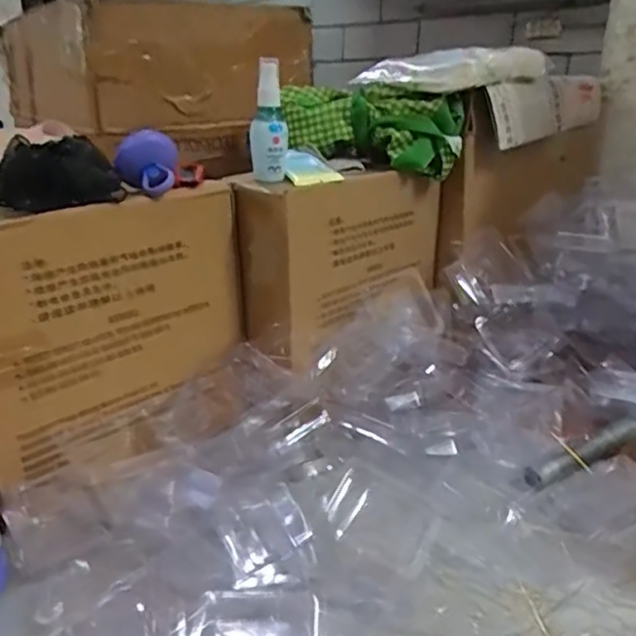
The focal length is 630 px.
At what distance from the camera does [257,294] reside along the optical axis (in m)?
0.672

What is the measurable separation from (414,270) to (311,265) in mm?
191

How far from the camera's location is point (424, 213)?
80.0cm

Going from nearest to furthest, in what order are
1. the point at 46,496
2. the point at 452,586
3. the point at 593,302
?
1. the point at 452,586
2. the point at 46,496
3. the point at 593,302

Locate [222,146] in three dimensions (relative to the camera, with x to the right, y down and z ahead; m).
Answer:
(-0.130, -0.234, 0.853)

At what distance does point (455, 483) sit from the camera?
0.585 m

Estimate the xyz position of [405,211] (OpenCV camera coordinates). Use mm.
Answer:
(107, -131, 770)

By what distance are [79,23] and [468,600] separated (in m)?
0.772

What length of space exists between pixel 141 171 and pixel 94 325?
15.0 cm

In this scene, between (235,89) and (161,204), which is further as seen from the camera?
(235,89)

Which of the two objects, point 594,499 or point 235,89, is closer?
point 594,499

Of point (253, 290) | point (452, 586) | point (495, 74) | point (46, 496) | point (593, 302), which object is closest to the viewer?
point (452, 586)

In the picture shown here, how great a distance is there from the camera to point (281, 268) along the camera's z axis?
25.69 inches

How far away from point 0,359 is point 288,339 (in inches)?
10.88

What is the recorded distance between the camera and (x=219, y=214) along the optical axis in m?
0.645

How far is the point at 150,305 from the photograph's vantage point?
24.06 inches

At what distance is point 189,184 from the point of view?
0.624 meters

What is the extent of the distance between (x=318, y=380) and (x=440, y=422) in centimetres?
14.5

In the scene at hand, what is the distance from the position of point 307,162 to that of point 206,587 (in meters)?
0.441

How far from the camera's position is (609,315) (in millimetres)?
829

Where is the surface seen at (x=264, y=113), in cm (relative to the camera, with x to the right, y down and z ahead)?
(-5.5, -21.0, 64.2)

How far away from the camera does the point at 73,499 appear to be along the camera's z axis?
1.793 ft

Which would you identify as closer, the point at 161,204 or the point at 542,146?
the point at 161,204
